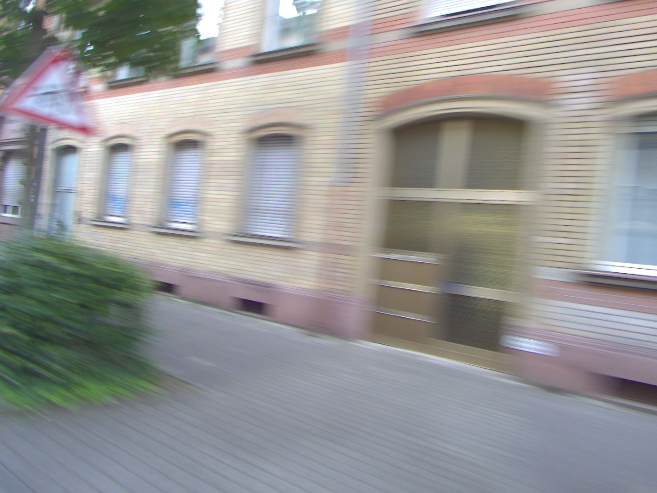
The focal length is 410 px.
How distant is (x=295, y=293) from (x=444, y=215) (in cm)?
273

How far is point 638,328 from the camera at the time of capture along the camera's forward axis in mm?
4803

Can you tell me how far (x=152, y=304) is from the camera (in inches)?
302

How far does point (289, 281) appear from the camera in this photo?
281 inches

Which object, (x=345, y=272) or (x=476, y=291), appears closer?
(x=476, y=291)

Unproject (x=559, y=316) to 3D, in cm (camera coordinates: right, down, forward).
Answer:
(289, 85, 518)

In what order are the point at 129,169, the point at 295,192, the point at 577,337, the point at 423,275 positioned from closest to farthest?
1. the point at 577,337
2. the point at 423,275
3. the point at 295,192
4. the point at 129,169

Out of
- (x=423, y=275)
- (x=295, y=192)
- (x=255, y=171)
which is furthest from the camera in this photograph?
(x=255, y=171)

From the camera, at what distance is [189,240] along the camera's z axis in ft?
27.7

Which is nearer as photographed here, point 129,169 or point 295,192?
point 295,192

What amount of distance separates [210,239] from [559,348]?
20.3ft

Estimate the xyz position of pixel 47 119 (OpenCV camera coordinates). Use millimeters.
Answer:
(-2504, -1088, 3549)

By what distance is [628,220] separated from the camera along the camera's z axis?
5.38 metres

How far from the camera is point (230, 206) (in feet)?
26.0

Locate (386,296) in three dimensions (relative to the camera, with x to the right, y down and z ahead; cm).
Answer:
(91, 76, 648)

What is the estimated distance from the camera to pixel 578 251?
16.8 ft

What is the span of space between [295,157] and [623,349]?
5.58 metres

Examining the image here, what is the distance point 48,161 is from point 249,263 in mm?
7843

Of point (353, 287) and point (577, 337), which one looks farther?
point (353, 287)

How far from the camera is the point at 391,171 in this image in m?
6.73

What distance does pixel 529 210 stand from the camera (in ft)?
18.4

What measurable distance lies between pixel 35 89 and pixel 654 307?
6.68 metres

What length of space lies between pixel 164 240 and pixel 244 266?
2.36 metres
